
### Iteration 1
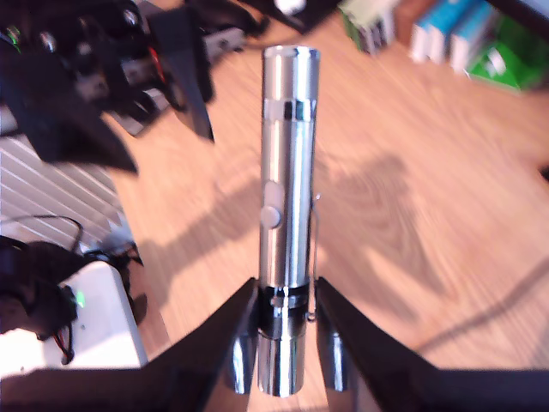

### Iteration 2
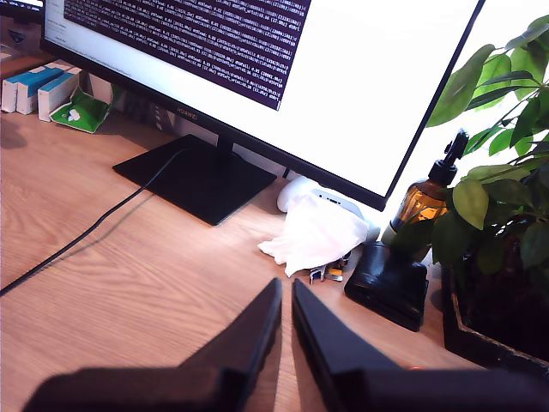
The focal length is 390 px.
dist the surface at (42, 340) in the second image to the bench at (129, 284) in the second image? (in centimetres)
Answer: 9.2 cm
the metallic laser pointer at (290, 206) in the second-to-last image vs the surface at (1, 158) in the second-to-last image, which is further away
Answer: The surface at (1, 158) in the second-to-last image
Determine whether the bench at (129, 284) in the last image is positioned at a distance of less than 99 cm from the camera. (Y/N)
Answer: Y
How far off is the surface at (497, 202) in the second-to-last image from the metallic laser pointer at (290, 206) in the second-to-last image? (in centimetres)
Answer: 37.6 cm
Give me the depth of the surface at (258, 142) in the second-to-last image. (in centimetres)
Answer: 56.0 cm
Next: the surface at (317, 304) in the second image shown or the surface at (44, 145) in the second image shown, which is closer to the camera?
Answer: The surface at (317, 304) in the second image shown
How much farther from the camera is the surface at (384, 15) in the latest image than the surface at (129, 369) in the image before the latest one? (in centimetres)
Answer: 31.3 cm
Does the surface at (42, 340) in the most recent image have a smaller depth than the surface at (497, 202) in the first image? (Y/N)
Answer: Y
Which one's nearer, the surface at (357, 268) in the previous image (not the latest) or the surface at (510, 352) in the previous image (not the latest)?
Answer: The surface at (510, 352) in the previous image (not the latest)
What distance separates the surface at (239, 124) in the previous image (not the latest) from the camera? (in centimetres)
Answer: 59.0 cm
